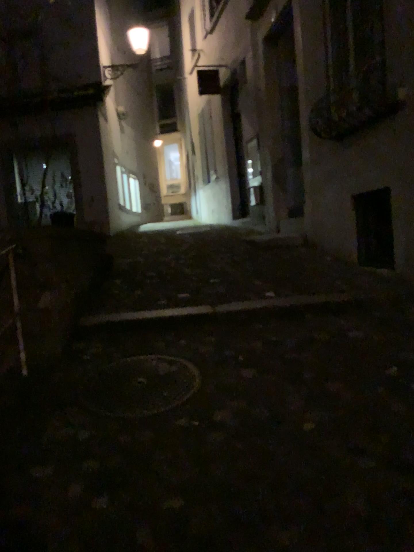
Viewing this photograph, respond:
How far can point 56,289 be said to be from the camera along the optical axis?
2982mm

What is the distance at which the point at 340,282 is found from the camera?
4.10 meters

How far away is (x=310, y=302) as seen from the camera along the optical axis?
3.65 meters

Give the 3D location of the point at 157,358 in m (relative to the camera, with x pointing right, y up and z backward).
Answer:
(-0.31, -0.56, -2.89)

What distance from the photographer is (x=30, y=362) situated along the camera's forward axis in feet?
9.12

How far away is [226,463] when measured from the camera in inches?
74.5

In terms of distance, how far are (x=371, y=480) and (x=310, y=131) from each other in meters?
3.83

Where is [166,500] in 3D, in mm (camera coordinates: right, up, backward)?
(-151, -869, -1699)

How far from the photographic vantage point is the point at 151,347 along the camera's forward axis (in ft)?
10.0

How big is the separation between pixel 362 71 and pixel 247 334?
2.44 metres

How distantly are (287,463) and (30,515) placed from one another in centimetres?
102

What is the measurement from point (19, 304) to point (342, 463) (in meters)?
2.10

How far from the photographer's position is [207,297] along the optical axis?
12.8 feet

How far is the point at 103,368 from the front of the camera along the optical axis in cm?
279

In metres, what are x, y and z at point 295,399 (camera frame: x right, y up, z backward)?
(0.47, -0.68, -2.37)

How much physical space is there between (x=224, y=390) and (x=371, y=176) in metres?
2.78

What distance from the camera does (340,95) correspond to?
12.9 ft
